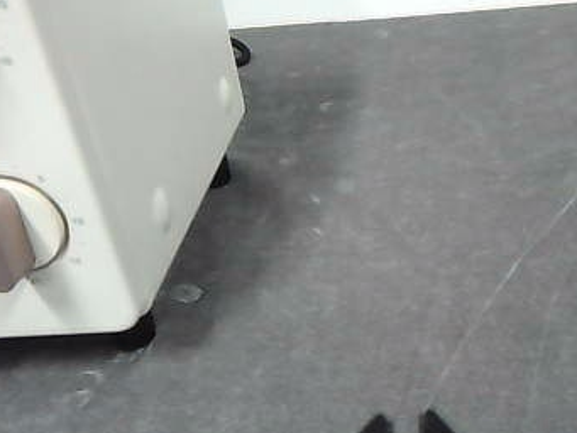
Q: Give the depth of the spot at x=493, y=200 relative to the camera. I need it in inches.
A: 16.0
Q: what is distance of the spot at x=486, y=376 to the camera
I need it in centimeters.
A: 29.1
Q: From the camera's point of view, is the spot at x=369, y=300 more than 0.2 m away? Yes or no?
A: Yes
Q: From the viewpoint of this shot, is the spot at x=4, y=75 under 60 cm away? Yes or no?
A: Yes
